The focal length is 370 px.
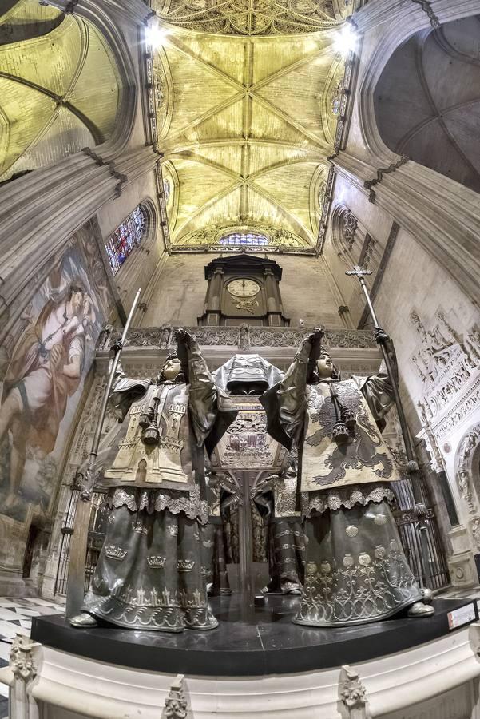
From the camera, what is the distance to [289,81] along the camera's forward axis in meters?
13.8

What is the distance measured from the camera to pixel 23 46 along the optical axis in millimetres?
8523

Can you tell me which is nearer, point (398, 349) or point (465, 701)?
point (465, 701)

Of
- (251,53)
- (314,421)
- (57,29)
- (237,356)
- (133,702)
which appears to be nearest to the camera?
(133,702)

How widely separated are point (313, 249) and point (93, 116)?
9.96 m

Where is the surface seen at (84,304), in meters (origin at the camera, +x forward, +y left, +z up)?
(9.62, 4.02, 1.41)

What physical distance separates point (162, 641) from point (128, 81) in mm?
13012

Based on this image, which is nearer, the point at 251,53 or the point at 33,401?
the point at 33,401

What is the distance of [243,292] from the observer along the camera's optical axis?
44.5 ft

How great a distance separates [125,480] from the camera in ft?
7.50

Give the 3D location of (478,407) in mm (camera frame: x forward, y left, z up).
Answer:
(6902, -4408, -880)

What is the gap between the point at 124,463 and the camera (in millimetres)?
2406

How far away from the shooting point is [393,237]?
1027 centimetres

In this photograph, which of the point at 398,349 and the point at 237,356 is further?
the point at 398,349

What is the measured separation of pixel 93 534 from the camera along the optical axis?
155 inches

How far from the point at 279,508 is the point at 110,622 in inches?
106

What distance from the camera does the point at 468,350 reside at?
7.31 meters

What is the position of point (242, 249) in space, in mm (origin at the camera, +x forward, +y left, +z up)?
(16281, -105, 4797)

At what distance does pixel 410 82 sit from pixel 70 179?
939 centimetres

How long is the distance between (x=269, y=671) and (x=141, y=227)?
14867 millimetres

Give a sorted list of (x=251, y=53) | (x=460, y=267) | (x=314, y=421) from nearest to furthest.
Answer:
(x=314, y=421), (x=460, y=267), (x=251, y=53)

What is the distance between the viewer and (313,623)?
207 centimetres

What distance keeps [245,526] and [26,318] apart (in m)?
6.29
